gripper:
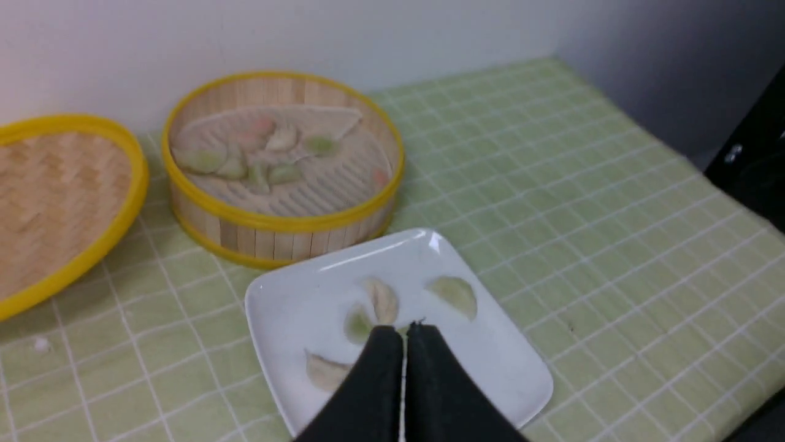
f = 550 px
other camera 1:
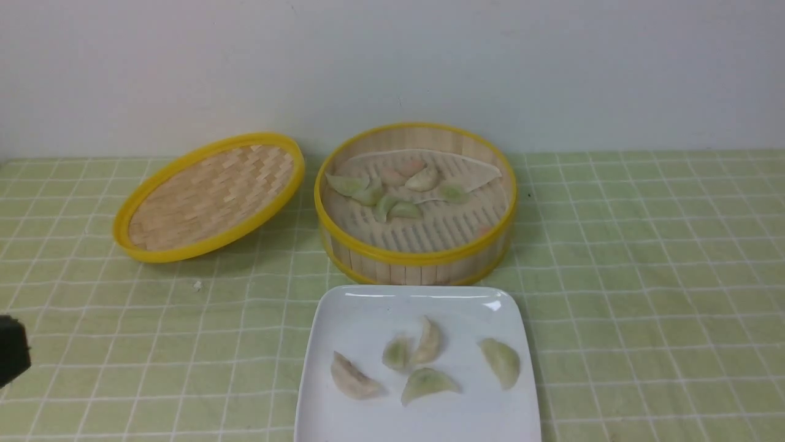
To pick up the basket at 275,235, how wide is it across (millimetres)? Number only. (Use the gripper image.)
252
